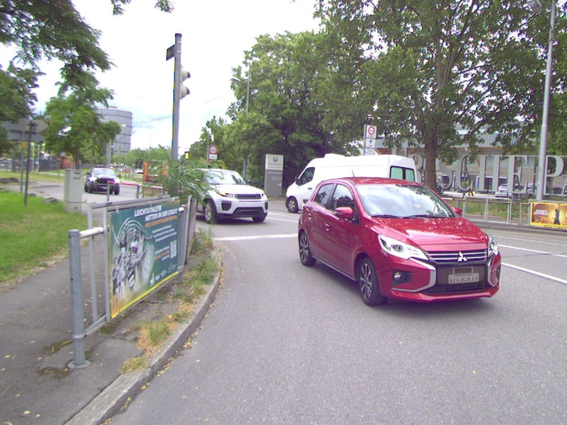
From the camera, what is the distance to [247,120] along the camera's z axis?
117 ft

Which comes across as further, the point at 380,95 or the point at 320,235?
the point at 380,95

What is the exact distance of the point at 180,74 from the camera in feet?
26.1

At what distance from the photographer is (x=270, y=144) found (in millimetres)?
39522

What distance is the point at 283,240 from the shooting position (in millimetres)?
10797

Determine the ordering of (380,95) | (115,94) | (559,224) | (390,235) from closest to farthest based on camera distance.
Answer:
(390,235)
(559,224)
(380,95)
(115,94)

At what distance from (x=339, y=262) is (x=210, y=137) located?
4336cm

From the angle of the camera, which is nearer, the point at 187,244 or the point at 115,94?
the point at 187,244

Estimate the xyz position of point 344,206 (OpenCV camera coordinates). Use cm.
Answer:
(79, -7, 623)

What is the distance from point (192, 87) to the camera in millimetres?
7998

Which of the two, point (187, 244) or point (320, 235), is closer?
point (187, 244)

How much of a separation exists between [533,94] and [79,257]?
30764mm

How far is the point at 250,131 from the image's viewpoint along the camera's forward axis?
35.1m

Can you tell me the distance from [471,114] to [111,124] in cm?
4590

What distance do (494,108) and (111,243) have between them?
100 ft

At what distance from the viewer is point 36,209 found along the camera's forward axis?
12387 mm

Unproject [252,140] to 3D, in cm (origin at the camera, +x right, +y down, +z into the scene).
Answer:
(-236, -540, 3777)

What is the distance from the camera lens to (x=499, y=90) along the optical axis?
27.4 m

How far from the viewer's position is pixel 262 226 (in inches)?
529

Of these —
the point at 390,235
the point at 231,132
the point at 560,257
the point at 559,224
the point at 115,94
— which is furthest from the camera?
the point at 115,94

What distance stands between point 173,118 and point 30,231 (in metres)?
3.09

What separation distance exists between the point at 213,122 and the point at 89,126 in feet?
63.9

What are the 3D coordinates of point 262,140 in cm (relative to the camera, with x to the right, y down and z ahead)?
(-147, -497, 3474)
